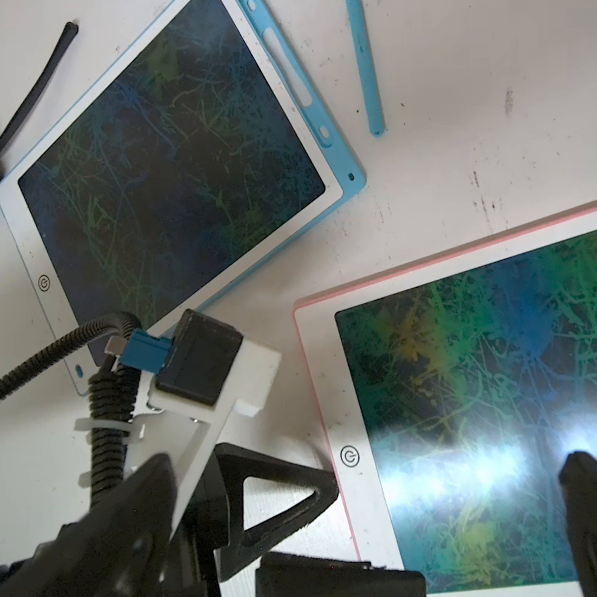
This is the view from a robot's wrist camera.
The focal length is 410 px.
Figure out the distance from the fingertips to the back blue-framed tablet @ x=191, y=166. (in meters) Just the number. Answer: 0.251
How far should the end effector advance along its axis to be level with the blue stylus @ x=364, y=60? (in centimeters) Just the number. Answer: 21.0
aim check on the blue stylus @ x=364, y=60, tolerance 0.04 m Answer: no
